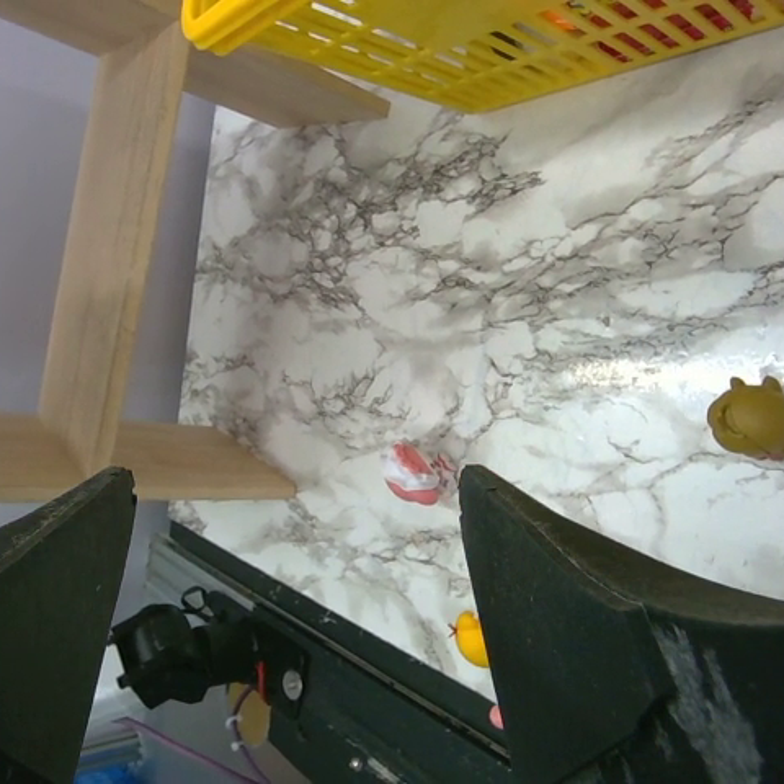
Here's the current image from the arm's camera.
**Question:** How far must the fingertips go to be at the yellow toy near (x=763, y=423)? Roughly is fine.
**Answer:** Distance is 10 inches.

